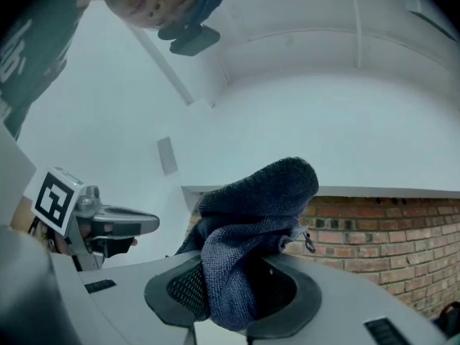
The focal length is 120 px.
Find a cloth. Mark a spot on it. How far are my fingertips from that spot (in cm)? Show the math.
Where the fingertips would meet: at (223, 247), depth ≈ 10.7 cm
Cloth: at (252, 216), depth ≈ 7.4 cm
Ahead = object depth - fingertip depth = 7.4 - 10.7 = -3.3 cm
Right of the fingertips ≈ 2.0 cm
Down from the fingertips ≈ -3.7 cm
Straight-line distance = √(ahead² + right² + down²) = √((-3.3)² + 2.0² + (-3.7)²) = 5.3 cm
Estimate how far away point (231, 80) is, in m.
1.391
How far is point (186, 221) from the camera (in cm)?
75.4
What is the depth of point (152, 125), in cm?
67.4
